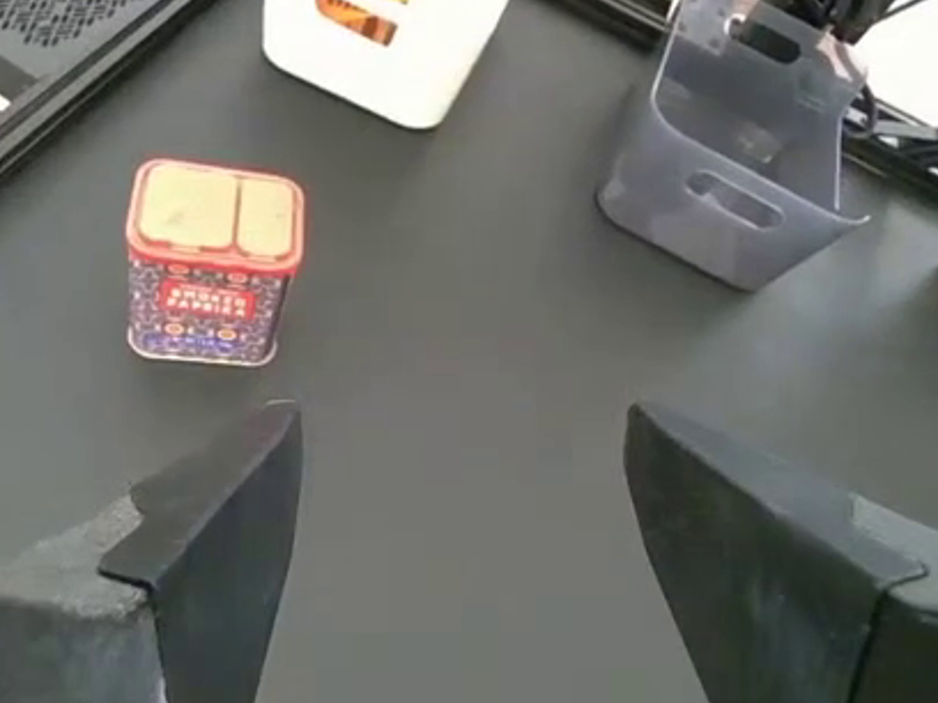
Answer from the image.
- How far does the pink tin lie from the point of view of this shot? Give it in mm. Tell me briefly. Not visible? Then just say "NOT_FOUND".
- Close to 279 mm.
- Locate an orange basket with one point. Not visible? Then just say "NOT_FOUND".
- NOT_FOUND
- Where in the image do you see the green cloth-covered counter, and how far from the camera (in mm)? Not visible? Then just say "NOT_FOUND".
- NOT_FOUND
